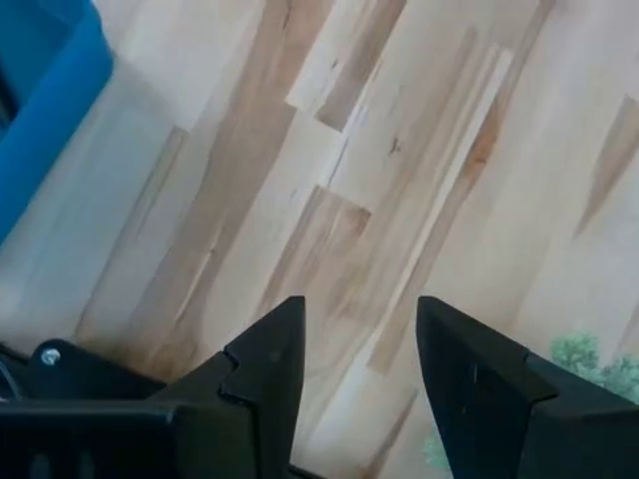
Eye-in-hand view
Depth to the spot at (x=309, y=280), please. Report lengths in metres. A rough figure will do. It's about 0.30 m away.
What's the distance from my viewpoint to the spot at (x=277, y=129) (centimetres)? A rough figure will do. It's about 29 cm away.
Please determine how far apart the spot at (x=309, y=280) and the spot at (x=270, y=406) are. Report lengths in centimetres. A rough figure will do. 23 cm or so.
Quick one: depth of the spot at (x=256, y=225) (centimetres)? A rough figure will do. Somewhere near 29 cm.
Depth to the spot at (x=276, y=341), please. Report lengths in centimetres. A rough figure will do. 8 cm.
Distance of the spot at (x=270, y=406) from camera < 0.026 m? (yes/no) no
